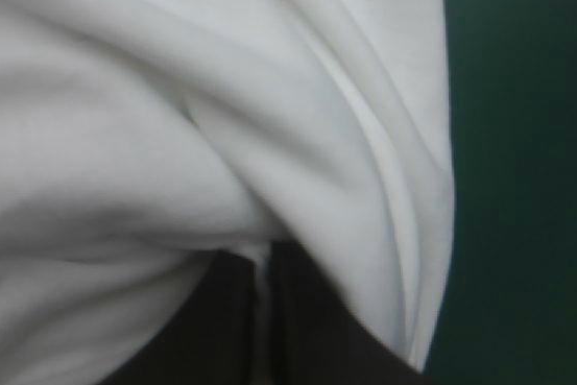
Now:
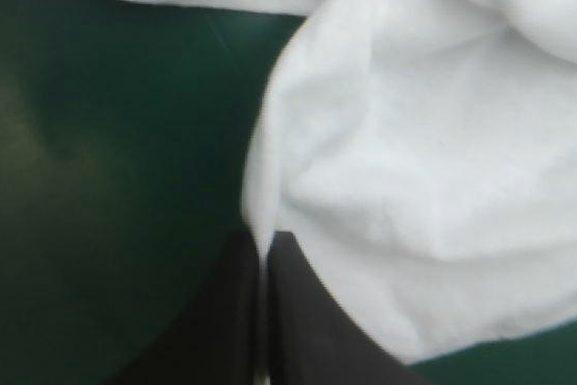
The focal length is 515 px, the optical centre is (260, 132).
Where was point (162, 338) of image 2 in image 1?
on the gripper
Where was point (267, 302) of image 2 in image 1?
on the gripper
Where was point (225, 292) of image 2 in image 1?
on the gripper
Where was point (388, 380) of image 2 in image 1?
on the gripper
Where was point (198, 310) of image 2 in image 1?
on the gripper
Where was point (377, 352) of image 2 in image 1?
on the gripper
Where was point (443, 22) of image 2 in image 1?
out of view
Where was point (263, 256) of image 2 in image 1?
on the gripper
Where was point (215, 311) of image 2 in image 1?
on the gripper
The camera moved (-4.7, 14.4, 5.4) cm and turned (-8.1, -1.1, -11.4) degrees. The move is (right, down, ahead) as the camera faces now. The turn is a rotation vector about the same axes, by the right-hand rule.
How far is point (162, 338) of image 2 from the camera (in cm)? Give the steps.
In image 1: it moves with the camera, so can't triangulate
Estimated depth: about 7.5 cm
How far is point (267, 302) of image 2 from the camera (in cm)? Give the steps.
In image 1: it moves with the camera, so can't triangulate
Estimated depth: about 10.4 cm
